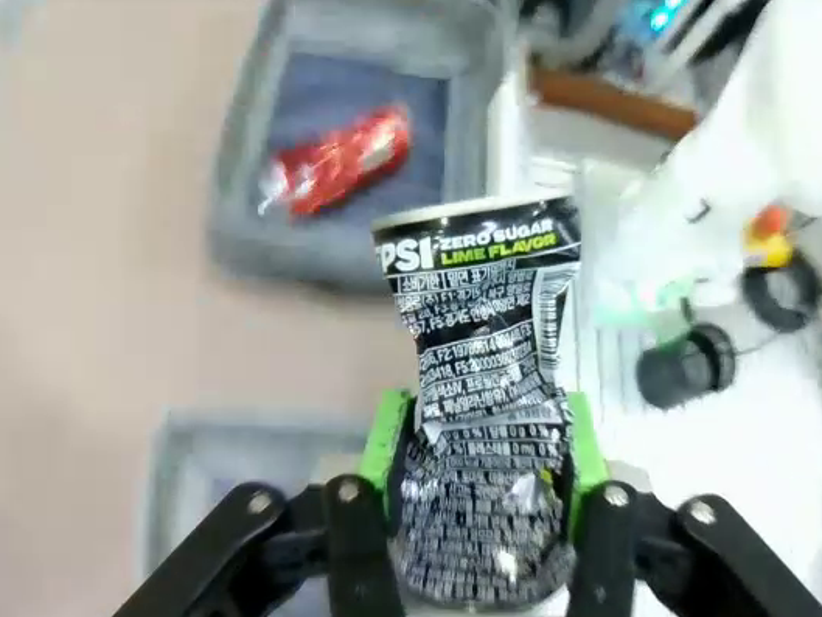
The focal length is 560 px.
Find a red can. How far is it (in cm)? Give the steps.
Location: (337, 163)
Edge pixels: (321, 136), (348, 196)
Size in pixels = √((348 - 321)² + (196 - 136)²) = 66 px
Actual size ≈ 5.5 cm
Depth = focal length · actual size / size in pixels = 560 · 5.5 / 66 = 46.7 cm
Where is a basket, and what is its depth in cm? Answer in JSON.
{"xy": [254, 140], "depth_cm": 46.3}
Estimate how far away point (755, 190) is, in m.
0.499
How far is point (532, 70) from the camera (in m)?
1.719
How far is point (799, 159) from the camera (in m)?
0.405
